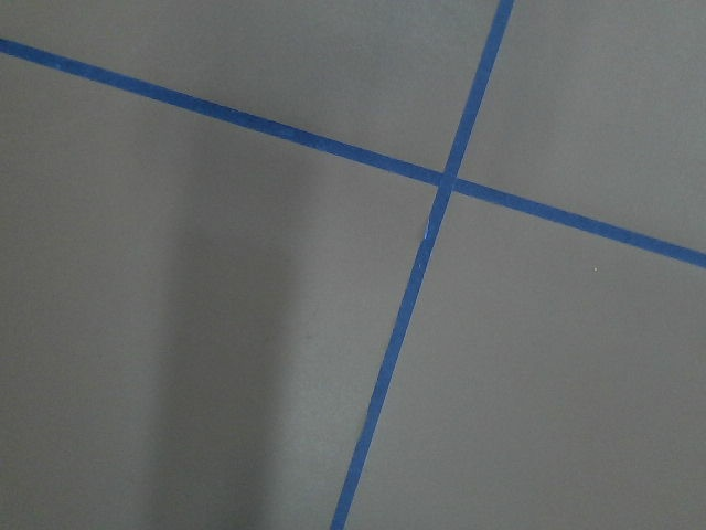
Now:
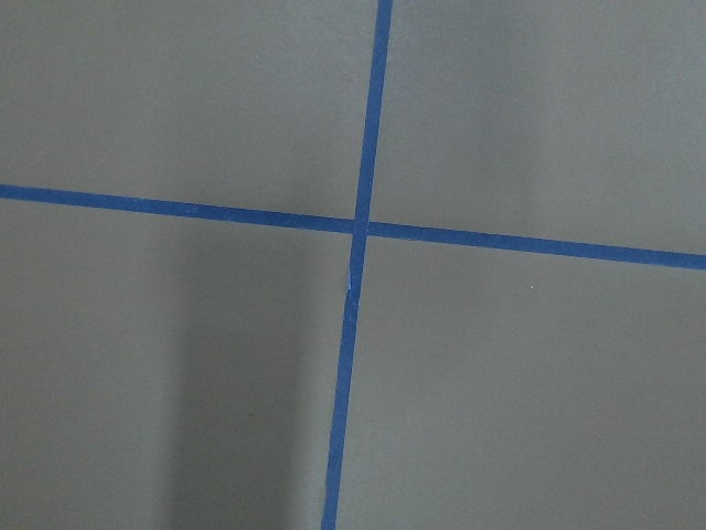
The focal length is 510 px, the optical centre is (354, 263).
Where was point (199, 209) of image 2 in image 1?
[294, 132]
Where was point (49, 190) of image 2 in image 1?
[147, 83]
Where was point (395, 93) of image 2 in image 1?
[509, 54]
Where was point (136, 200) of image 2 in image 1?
[233, 111]
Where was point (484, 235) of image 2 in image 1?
[563, 212]
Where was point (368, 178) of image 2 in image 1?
[465, 134]
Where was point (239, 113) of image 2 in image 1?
[351, 42]
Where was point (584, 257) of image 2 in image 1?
[649, 251]
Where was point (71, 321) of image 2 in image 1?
[151, 218]
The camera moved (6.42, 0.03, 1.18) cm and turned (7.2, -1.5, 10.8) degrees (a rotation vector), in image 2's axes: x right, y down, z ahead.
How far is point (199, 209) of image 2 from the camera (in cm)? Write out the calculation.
Same point in image 1: (294, 132)
Lens distortion: small
Without the rotation = (294, 132) rotated by (-7.2, 1.5, -10.8) degrees = (292, 210)
Disparity in x = 292 - 199 = 93 px
Pixels from centre = 292 - 354 = -62 px
Depth = (focal length * move right - pixels from centre * move ahead) / disparity = (510 * 6.42 - (-62) * 1.18) / 93 = (3274.2 - (-73.16)) / 93 = 3347.36 / 93 = 36.0 cm
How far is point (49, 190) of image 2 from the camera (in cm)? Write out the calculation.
Same point in image 1: (147, 83)
Lens distortion: small
Without the rotation = (147, 83) rotated by (-7.2, 1.5, -10.8) degrees = (145, 192)
Disparity in x = 145 - 49 = 96 px
Pixels from centre = 145 - 354 = -209 px
Depth = (focal length * move right - pixels from centre * move ahead) / disparity = (510 * 6.42 - (-209) * 1.18) / 96 = (3274.2 - (-246.62)) / 96 = 3520.82 / 96 = 36.7 cm
